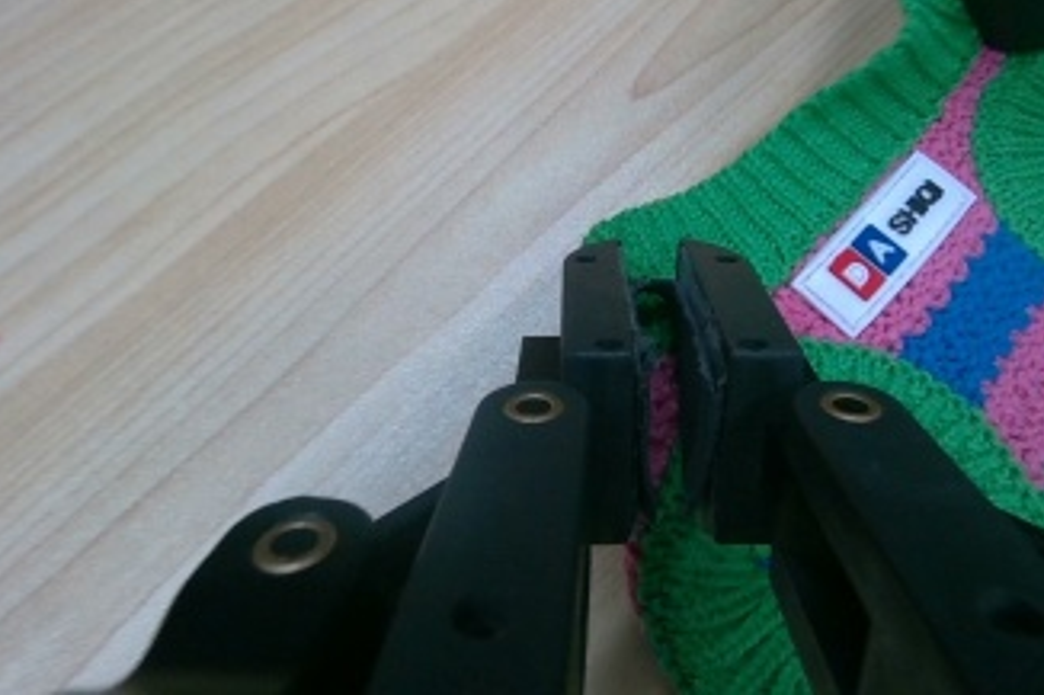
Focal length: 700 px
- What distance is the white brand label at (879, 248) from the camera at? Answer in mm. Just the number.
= 123
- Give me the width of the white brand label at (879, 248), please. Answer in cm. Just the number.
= 1.4
